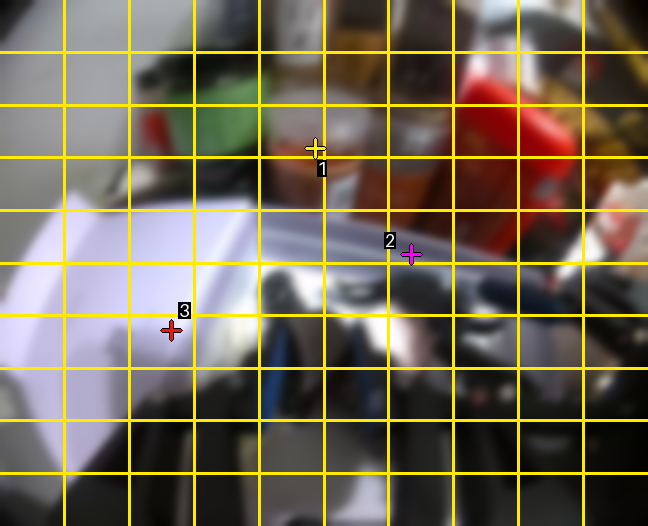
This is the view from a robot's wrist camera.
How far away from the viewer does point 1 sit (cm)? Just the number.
12.6
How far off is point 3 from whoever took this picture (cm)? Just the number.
10.5
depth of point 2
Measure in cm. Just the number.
16.4
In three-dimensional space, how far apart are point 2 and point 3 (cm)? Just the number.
14.9
